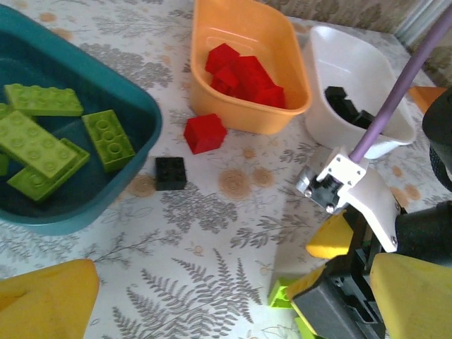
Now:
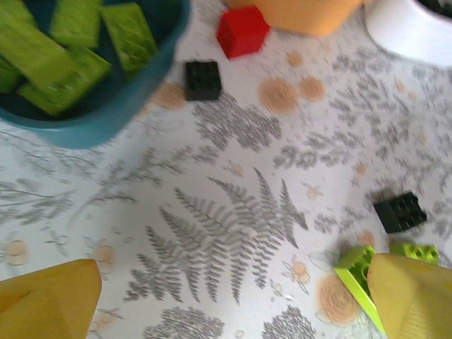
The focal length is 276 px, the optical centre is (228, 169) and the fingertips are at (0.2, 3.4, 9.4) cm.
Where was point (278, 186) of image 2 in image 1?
[234, 265]
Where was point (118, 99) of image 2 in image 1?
[99, 196]
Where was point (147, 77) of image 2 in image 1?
[125, 175]
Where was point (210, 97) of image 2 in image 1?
[177, 187]
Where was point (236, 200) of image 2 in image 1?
[196, 278]
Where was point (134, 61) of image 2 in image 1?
[111, 156]
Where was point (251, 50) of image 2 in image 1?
[212, 147]
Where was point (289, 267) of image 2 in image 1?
out of view
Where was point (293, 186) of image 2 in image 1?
[248, 264]
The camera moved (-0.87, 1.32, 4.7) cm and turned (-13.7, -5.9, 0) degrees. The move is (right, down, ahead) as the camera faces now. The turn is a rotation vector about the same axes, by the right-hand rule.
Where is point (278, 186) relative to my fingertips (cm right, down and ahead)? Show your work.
Same point in image 1: (234, 265)
Lens distortion: small, but the shift is too small to rely on once the turn is undone
Estimated depth ≈ 24.9 cm
Right of the camera = (x − centre x) × depth ÷ focal length = (278 − 228) × 24.9 ÷ 276 = 4.5 cm
Down from the camera = (y − centre y) × depth ÷ focal length = (186 − 169) × 24.9 ÷ 276 = 1.5 cm
From the fingertips = (right, down, depth) − fingertips = (4.5, 1.5, 24.9) − (0.2, 3.4, 9.4) = (4.3, -1.9, 15.5) cm
Between the fingers? no
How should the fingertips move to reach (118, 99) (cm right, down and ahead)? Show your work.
Same point in image 1: (99, 196)
Lens distortion: small
Without the rotation = (99, 196) rotated by (13.7, 5.9, 0) degrees = (132, 130)
Shift in y = 130 − 99 = 31 px
Pixels from centre = 130 − 169 = -39 px
Depth = (focal length × move down − pixels from centre × move ahead) ÷ shift = (276 × 1.32 − (-39) × 4.7) ÷ 31 = (364.32 − (-183.3)) ÷ 31 = 547.62 ÷ 31 = 17.7 cm
Right of the camera = (x − centre x) × depth ÷ focal length = (118 − 228) × 17.7 ÷ 276 = -7.1 cm
Down from the camera = (y − centre y) × depth ÷ focal length = (99 − 169) × 17.7 ÷ 276 = -4.5 cm
From the fingertips = (right, down, depth) − fingertips = (-7.1, -4.5, 17.7) − (0.2, 3.4, 9.4) = (-7.3, -7.9, 8.3) cm
Between the fingers? no
